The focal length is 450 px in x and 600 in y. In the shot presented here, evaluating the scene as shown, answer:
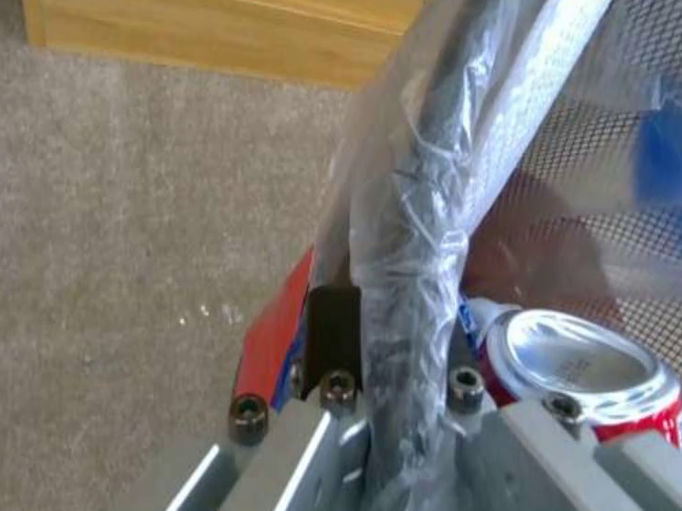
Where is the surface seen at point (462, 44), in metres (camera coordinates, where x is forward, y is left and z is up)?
(0.126, -0.033, 0.043)

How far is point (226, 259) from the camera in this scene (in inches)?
19.11

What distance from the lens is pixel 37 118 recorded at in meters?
0.455

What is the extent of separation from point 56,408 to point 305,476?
0.375 m

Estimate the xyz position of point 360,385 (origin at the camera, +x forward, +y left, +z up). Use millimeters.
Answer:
(109, -5, -24)

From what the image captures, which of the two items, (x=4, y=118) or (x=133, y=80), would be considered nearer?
(x=4, y=118)

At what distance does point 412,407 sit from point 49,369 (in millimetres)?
385

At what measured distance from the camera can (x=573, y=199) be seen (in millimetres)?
228

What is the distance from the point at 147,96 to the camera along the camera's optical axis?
1.718 feet

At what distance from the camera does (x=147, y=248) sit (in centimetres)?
45.4

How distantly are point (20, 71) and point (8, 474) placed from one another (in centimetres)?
31.1

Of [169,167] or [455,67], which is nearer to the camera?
[455,67]

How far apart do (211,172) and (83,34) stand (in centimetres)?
17.5

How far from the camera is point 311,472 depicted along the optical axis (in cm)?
8.3

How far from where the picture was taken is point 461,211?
0.120 meters

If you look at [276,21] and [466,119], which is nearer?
[466,119]

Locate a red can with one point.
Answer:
(584, 375)

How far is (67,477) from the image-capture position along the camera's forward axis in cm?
35.1
